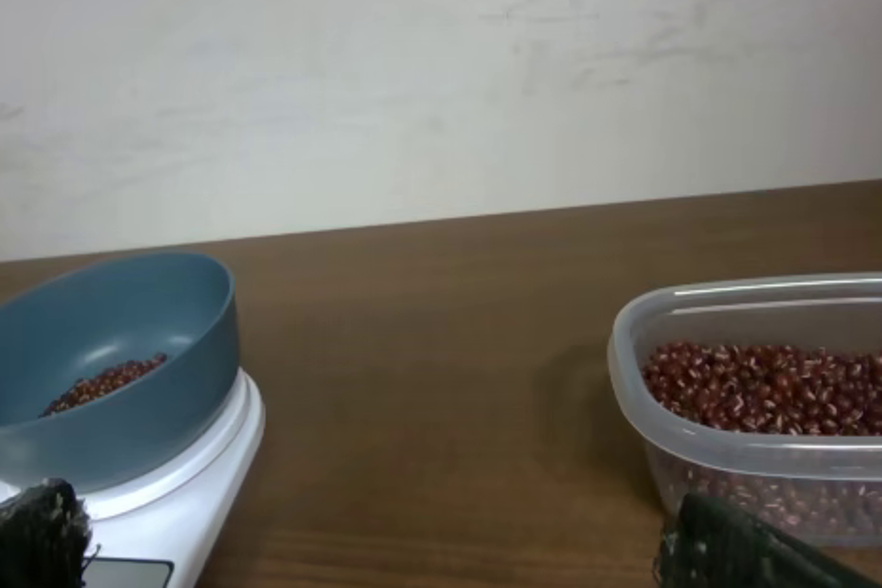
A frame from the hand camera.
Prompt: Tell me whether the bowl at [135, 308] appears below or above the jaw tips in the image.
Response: above

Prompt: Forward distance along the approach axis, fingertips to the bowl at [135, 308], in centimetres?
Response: 29.3 centimetres

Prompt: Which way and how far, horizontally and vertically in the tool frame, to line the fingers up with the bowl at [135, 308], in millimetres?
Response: left 165 millimetres, then down 108 millimetres

